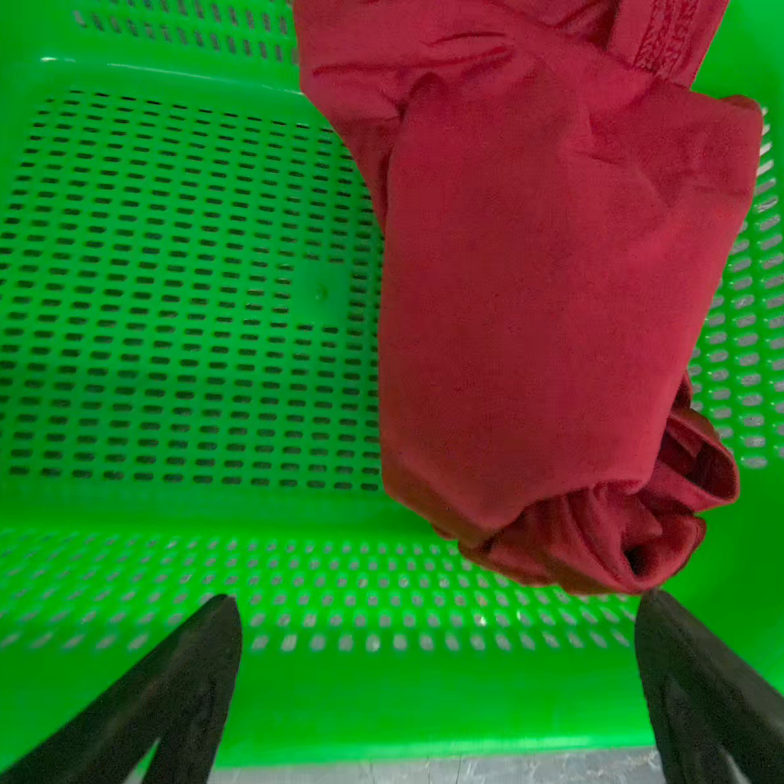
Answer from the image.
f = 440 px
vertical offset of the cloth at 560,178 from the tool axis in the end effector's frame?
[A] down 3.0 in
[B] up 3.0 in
[B] up 3.0 in
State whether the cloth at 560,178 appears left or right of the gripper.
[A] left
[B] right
[B] right
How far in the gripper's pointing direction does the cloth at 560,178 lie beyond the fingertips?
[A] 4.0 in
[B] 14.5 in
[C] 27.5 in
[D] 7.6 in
[A] 4.0 in
